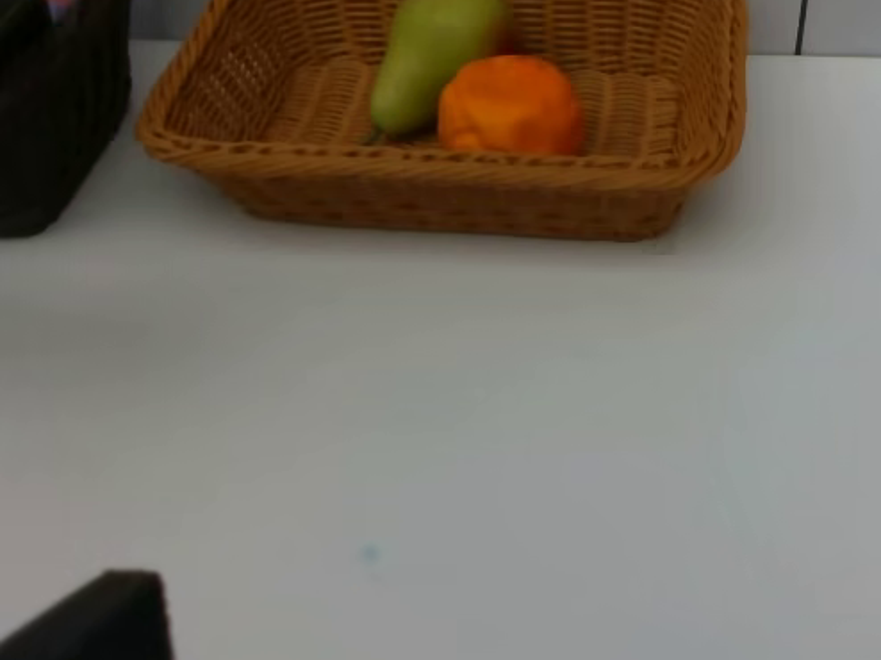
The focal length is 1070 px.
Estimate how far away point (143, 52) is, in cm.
69.6
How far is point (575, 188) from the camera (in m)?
0.50
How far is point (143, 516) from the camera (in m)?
0.45
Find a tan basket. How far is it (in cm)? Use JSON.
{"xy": [685, 181], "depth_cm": 49.4}
